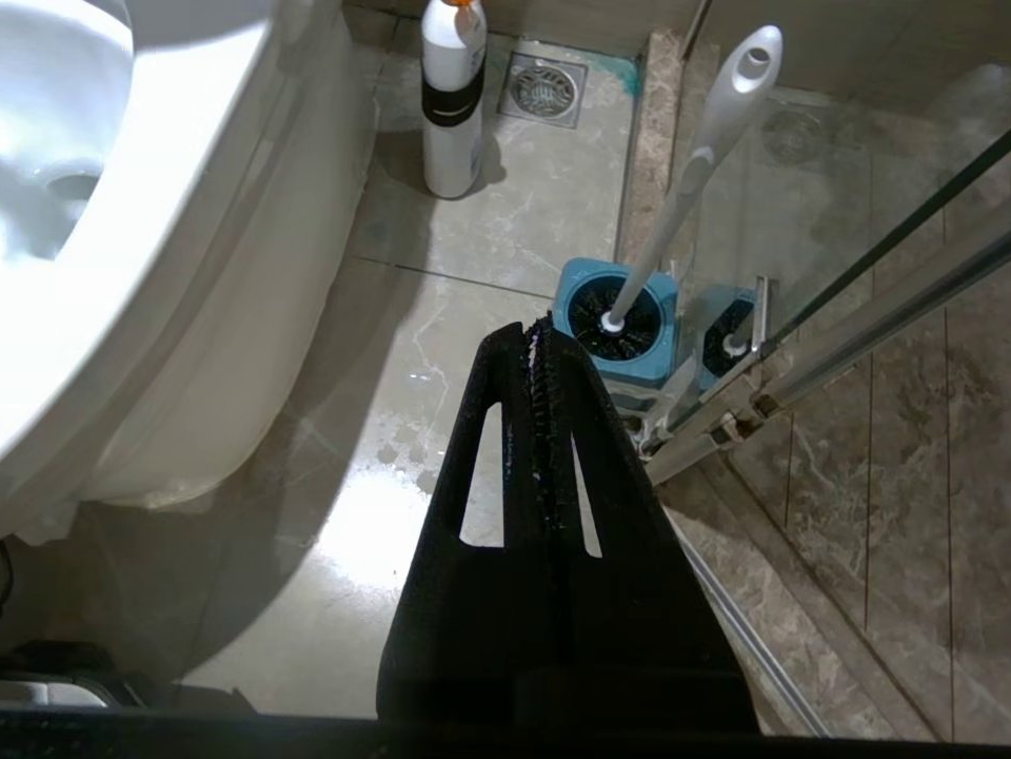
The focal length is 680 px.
1. Suppose a toy car drives from the toilet bowl at (77, 164) straight to the photo's left side. Does it have to cross the middle of the photo?
no
2. Which border of the frame, left or right, lies furthest from the toilet bowl at (77, 164)?
right
